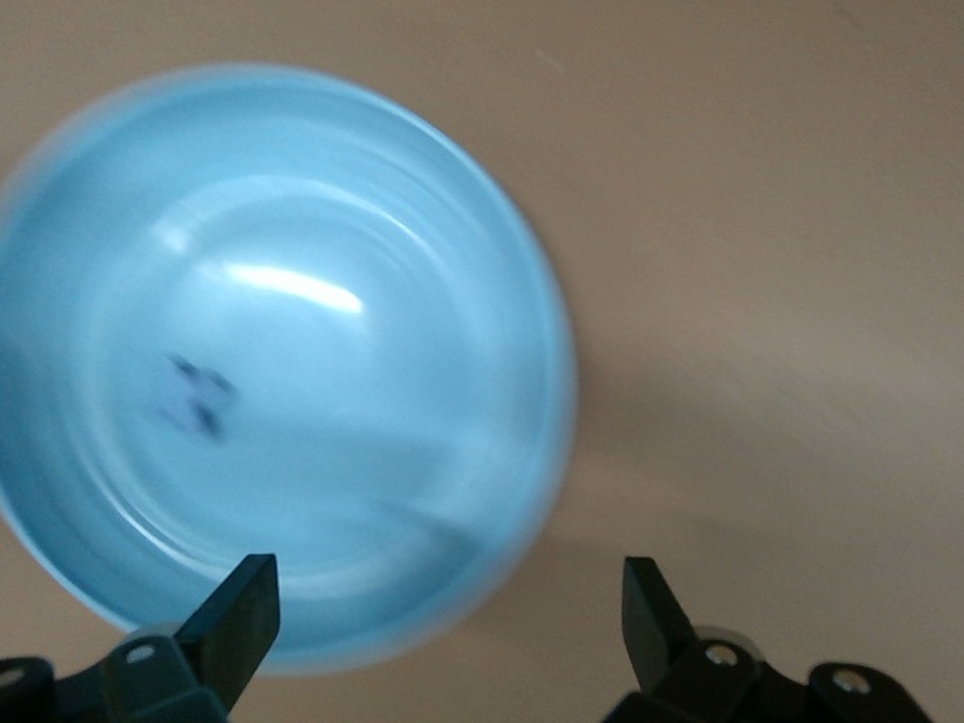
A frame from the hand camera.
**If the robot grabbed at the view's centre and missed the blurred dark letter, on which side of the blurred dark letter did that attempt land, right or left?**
right

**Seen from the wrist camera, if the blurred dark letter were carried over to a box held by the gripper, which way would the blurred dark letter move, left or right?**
right

